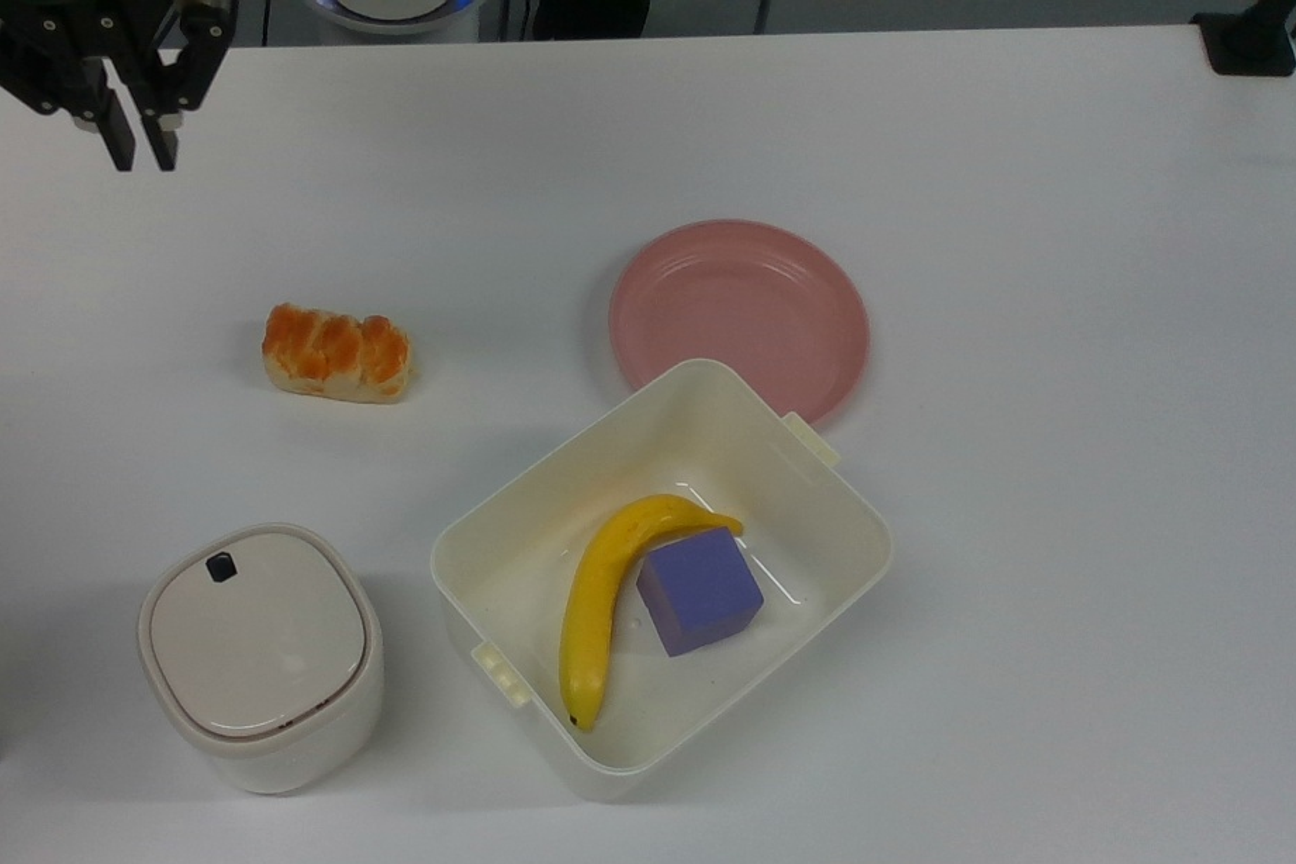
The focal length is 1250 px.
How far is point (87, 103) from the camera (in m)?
0.59
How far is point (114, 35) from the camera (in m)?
0.55
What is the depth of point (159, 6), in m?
0.54
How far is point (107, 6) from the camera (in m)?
0.54
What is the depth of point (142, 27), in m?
0.55
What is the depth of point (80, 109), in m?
0.59
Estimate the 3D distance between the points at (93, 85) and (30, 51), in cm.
3.1
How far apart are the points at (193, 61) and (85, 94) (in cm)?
5.9
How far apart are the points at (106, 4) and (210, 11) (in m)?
0.04
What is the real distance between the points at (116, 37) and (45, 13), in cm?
3.0
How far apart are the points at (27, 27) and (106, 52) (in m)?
0.03
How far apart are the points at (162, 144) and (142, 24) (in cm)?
7.6
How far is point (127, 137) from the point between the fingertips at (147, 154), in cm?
1.2
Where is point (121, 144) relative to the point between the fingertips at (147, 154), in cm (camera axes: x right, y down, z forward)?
-0.9, -0.1, -1.4
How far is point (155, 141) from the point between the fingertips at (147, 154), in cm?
2.6
